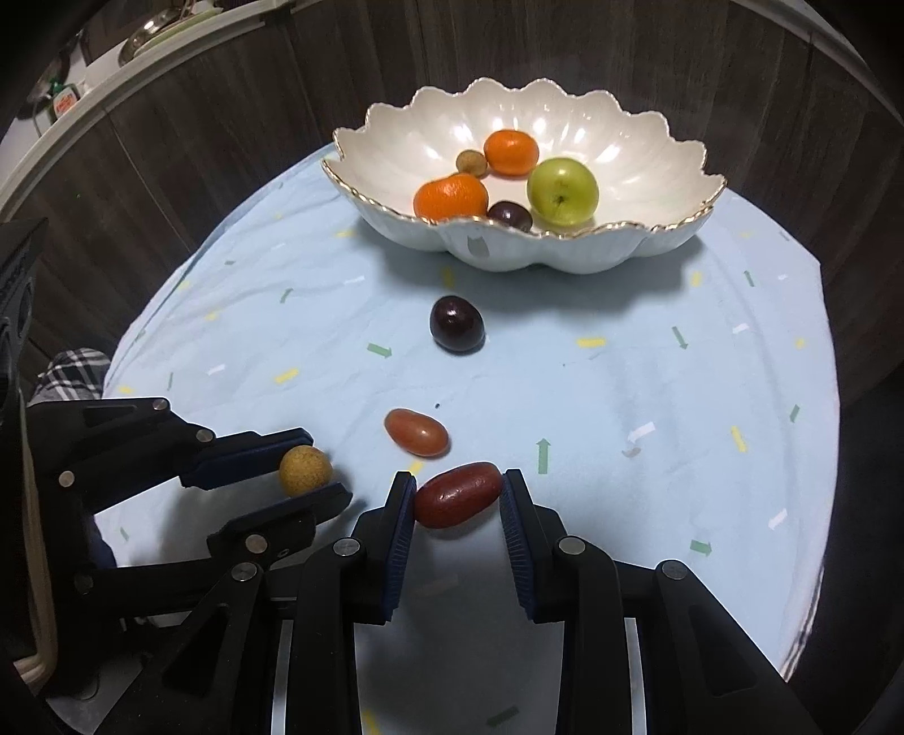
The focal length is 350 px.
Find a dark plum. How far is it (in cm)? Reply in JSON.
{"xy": [456, 324], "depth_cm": 16.7}
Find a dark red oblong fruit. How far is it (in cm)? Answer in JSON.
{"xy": [458, 495], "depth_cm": 11.1}
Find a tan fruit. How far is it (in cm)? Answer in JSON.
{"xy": [305, 470], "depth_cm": 12.3}
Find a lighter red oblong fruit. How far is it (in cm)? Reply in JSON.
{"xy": [417, 433], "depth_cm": 14.8}
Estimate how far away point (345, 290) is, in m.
0.210
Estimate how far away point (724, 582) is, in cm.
10.6
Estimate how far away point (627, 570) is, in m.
0.070
